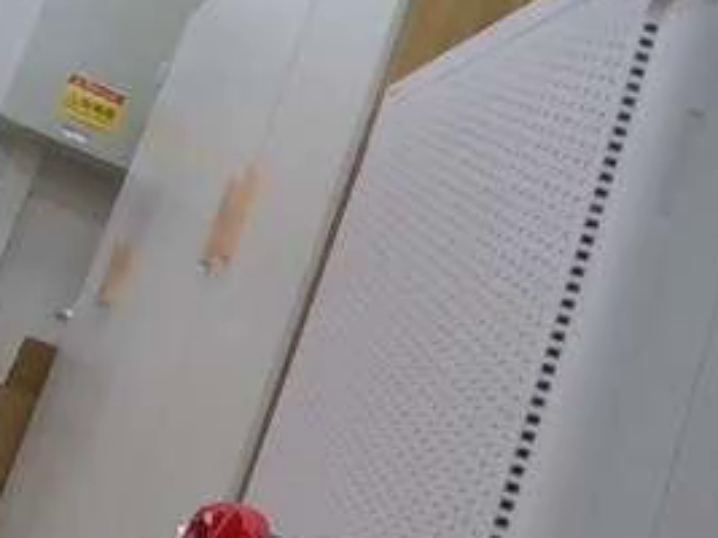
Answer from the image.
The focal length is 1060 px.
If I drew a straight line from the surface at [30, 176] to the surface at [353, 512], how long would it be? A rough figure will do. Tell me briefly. The straight-line distance between the surface at [30, 176] and the surface at [353, 512] is 240 cm.
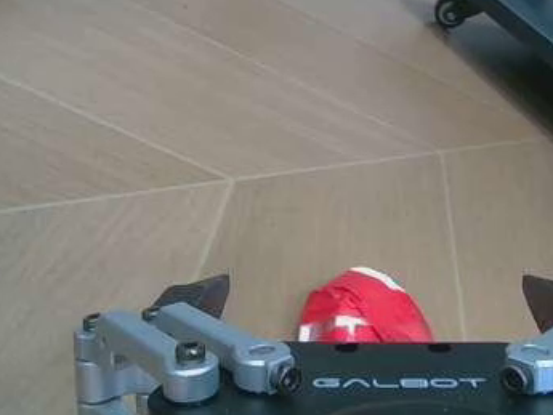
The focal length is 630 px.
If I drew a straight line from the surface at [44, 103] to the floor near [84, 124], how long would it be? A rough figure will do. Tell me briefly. The straight-line distance between the surface at [44, 103] and the floor near [84, 124] is 2 cm.
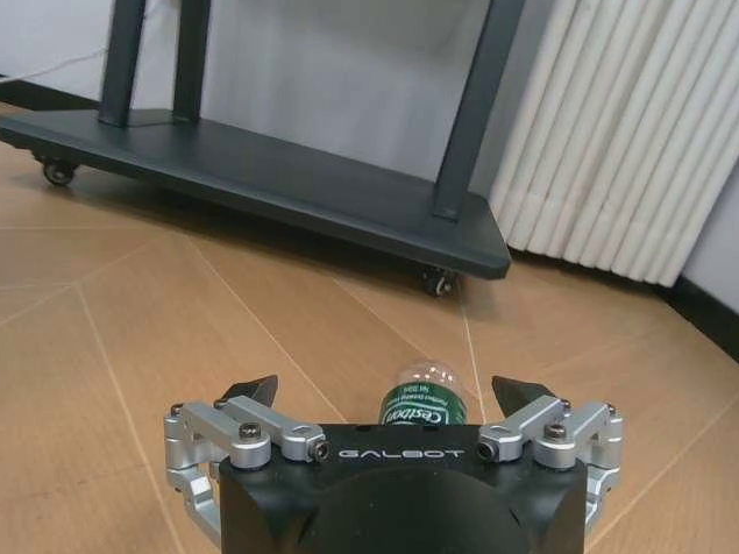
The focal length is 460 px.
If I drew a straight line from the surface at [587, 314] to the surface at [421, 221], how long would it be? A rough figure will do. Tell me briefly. The straight-line distance between the surface at [587, 314] and the surface at [421, 221] is 31 cm.
